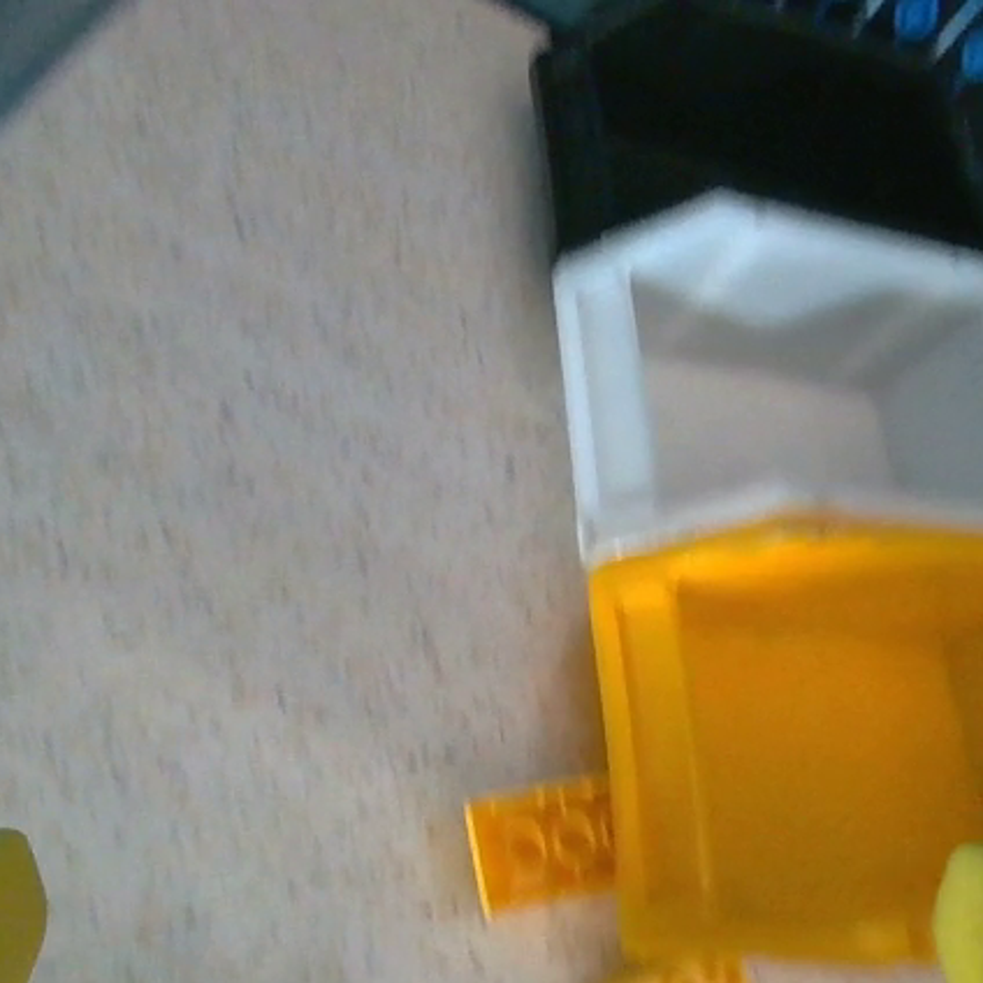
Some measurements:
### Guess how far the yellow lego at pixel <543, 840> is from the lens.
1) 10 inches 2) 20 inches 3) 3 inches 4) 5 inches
1

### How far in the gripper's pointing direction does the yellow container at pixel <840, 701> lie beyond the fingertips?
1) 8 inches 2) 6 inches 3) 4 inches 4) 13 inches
1

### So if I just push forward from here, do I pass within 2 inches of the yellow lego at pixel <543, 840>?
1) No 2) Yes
1

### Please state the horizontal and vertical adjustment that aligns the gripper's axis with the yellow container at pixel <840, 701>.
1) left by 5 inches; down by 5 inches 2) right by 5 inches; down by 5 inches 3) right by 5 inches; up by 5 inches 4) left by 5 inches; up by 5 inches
2

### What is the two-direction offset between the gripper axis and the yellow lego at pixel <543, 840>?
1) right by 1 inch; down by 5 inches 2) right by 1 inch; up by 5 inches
1

